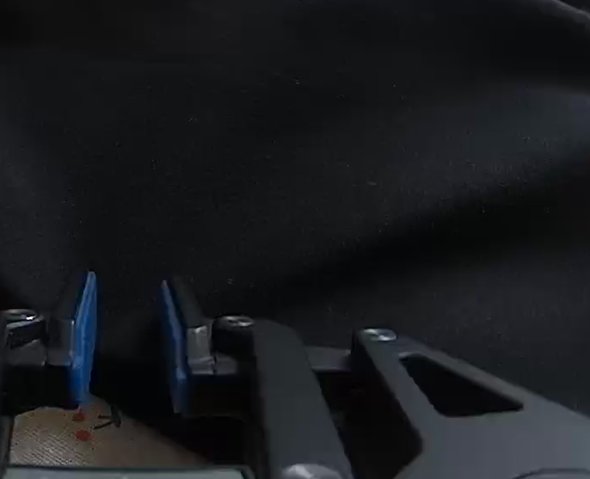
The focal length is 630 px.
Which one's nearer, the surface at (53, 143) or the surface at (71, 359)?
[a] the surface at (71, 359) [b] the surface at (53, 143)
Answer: a
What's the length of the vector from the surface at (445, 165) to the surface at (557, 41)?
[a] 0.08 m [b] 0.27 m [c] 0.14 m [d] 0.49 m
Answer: a
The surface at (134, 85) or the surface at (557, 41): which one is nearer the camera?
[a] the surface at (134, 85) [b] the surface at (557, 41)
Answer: a
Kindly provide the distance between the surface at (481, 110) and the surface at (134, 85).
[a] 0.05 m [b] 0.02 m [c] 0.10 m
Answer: c
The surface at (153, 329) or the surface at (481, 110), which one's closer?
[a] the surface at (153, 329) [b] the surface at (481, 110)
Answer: a
